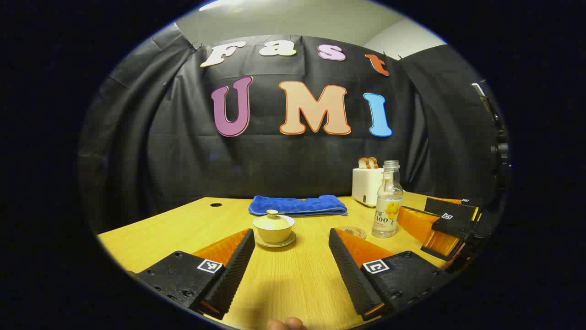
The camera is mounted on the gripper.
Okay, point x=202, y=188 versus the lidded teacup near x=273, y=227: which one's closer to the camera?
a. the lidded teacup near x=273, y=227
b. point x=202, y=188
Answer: a
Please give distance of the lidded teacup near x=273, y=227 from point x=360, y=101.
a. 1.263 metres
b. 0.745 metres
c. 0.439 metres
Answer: b
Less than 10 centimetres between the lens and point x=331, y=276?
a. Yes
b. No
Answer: b
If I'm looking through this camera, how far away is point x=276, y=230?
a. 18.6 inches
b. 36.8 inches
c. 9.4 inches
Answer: c
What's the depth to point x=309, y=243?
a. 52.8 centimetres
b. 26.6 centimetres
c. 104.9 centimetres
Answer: b
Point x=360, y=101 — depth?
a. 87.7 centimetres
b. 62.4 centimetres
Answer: b
